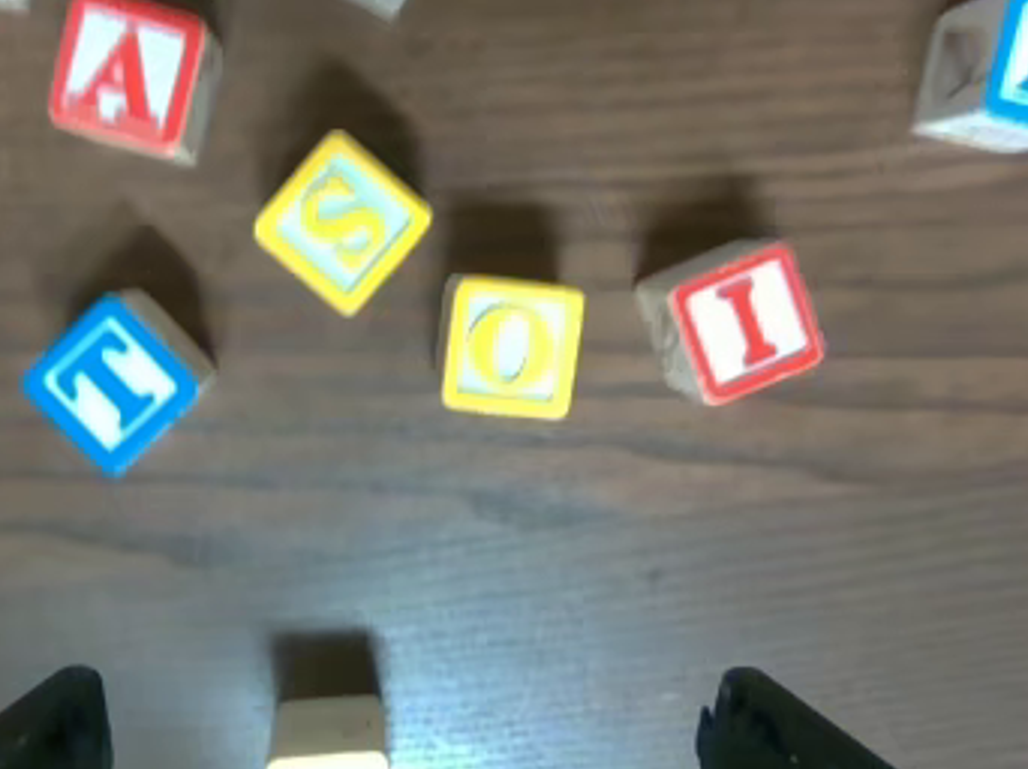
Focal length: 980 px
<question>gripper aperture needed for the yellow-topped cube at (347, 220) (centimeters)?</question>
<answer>3.1</answer>
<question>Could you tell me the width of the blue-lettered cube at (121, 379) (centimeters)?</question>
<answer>3.4</answer>
